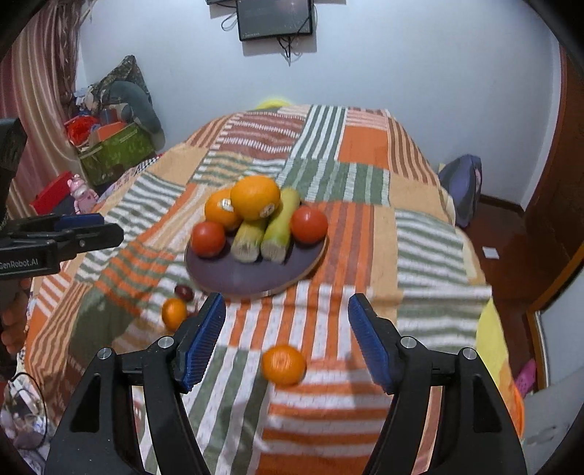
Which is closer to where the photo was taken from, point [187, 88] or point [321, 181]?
Point [321, 181]

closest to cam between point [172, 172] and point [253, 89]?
Point [172, 172]

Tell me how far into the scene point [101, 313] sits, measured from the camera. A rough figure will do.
Approximately 22 cm

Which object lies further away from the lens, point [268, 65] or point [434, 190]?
Point [268, 65]

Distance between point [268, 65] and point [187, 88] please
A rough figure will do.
Approximately 56 cm

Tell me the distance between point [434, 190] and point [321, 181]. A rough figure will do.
Approximately 25 cm

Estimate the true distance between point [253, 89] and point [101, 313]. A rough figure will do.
Approximately 135 cm

